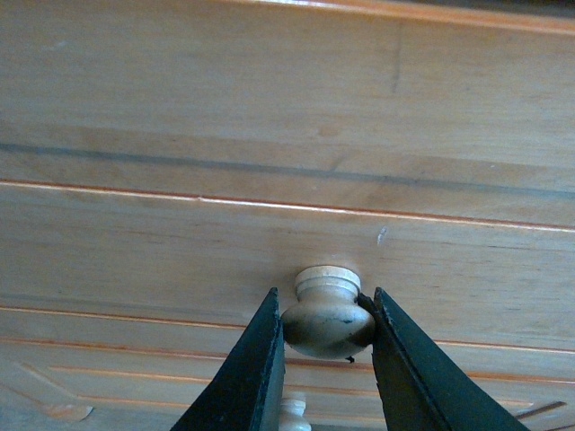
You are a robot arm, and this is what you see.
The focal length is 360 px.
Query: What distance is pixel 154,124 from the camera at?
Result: roughly 6.2 cm
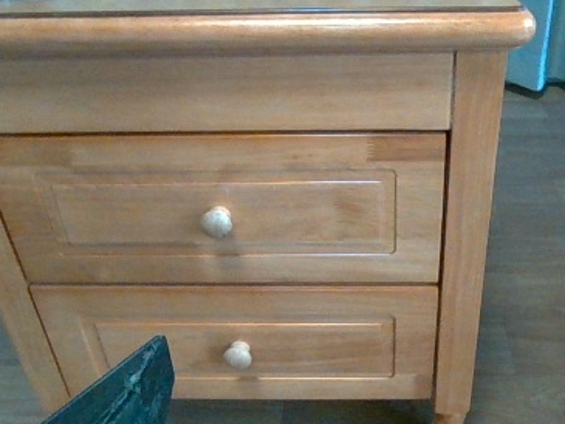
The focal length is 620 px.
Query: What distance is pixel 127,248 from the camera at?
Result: roughly 55.1 cm
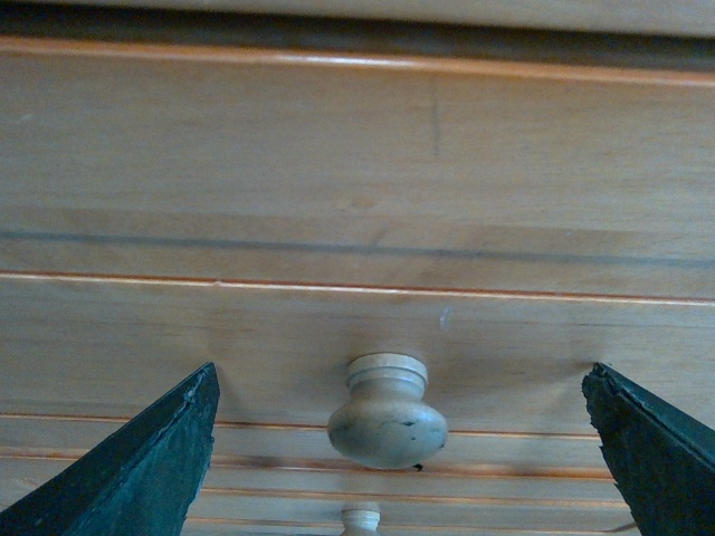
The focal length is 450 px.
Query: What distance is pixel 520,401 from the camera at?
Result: roughly 11.2 cm
